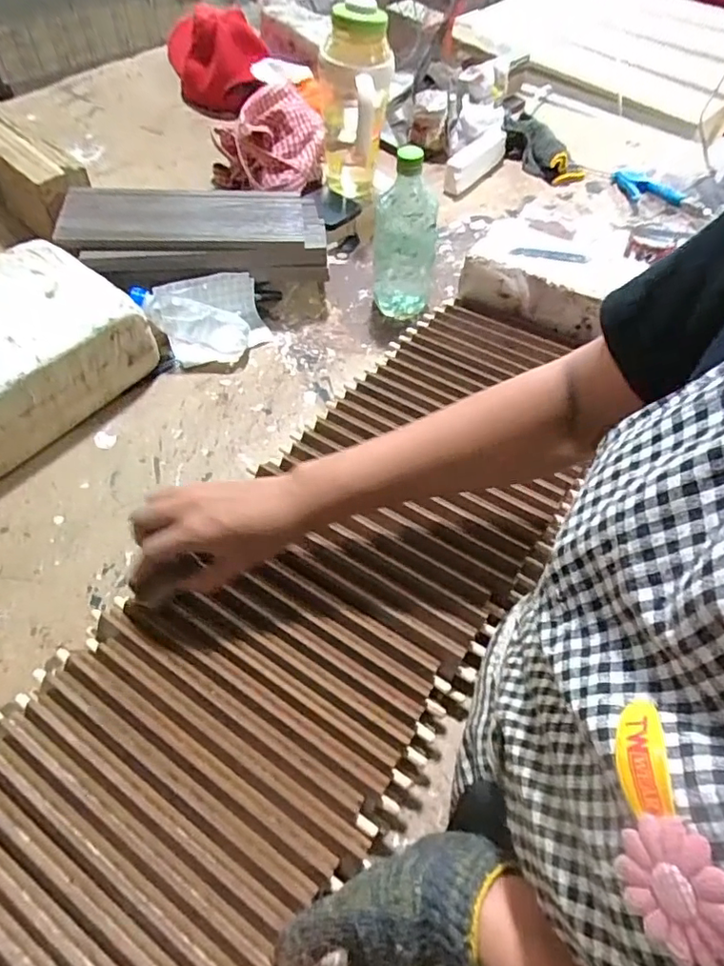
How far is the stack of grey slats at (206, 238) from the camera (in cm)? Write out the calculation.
Opposite edges: (53, 236), (327, 243)
Actual size ≈ 36.4 cm
Size in the image = √((327 - 53)² + (243 - 236)²) = 274 px
Focal length ≈ 550 px
Distance = focal length · actual size / size in the image = 550 · 36.4 / 274 = 73.1 cm
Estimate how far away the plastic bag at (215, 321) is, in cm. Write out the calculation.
Opposite edges: (150, 320), (262, 320)
Actual size ≈ 14.6 cm
Size in the image = 262 - 150 = 112 px
Distance = focal length · actual size / size in the image = 550 · 14.6 / 112 = 71.7 cm
